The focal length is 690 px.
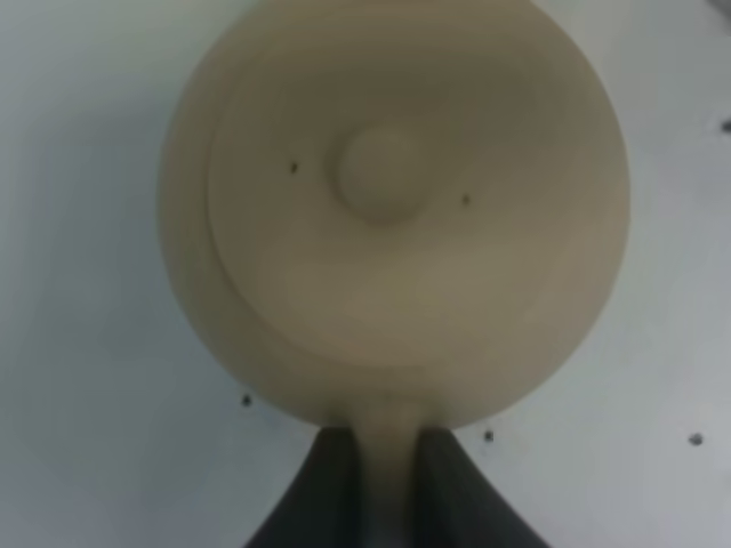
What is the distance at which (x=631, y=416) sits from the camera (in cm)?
20.8

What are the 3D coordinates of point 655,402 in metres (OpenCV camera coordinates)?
(0.086, 0.039, 0.207)

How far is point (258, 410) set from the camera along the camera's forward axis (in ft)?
0.733

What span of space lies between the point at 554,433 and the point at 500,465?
1.9 cm

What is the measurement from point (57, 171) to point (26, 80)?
33 mm

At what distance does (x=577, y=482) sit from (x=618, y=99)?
0.376 feet

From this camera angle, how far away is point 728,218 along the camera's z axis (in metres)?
0.203

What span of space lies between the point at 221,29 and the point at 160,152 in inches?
1.75

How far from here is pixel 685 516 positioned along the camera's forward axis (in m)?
0.206

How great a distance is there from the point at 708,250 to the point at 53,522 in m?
0.225

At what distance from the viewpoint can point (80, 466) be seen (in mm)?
234

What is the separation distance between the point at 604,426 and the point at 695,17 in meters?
0.123

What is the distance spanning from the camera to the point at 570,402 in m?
0.211

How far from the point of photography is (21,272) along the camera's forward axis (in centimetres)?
23.4

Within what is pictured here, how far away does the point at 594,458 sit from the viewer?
21.0 centimetres

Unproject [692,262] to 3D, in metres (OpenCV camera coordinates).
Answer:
(0.096, -0.003, 0.205)

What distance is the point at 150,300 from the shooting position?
0.230 m

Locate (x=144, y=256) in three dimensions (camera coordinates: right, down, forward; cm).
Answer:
(-7.2, -0.5, 23.0)
